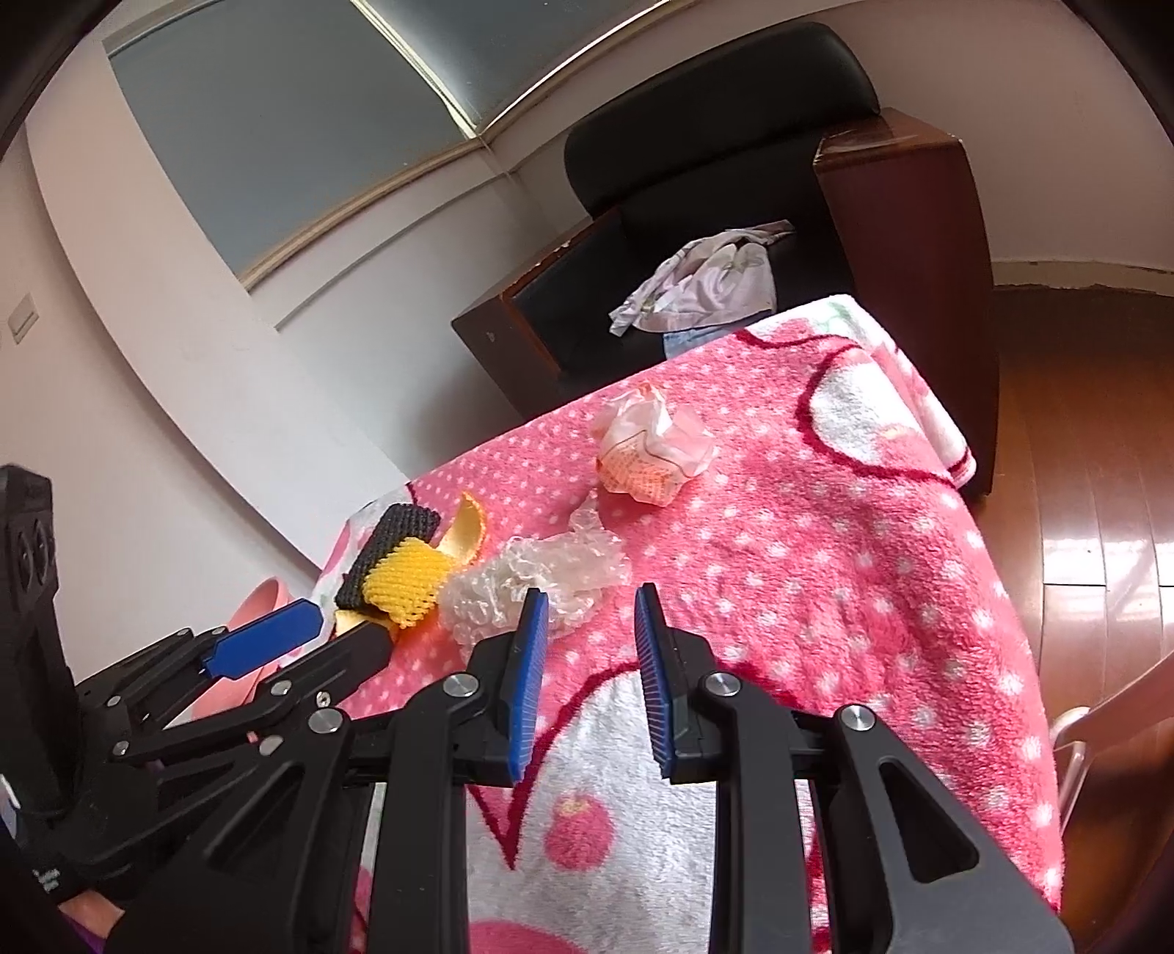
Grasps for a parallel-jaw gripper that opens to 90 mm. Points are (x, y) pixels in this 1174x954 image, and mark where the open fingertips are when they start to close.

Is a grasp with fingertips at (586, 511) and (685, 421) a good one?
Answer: Yes

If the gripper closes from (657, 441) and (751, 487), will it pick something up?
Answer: No

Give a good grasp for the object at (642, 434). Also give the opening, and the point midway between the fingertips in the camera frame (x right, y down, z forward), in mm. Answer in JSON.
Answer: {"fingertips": [[614, 519], [708, 416]], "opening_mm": 74, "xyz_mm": [37, -9, 222]}

